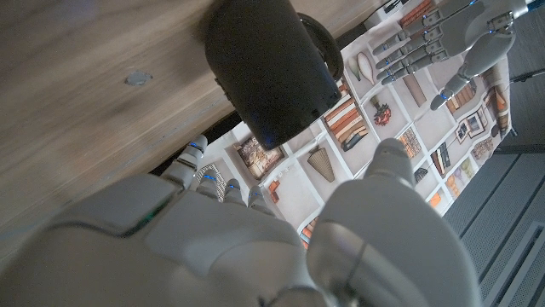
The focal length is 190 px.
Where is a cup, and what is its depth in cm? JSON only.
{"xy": [268, 72], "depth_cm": 14.8}
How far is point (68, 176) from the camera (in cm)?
23.0
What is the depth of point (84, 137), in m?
0.180
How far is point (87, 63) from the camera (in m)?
0.113
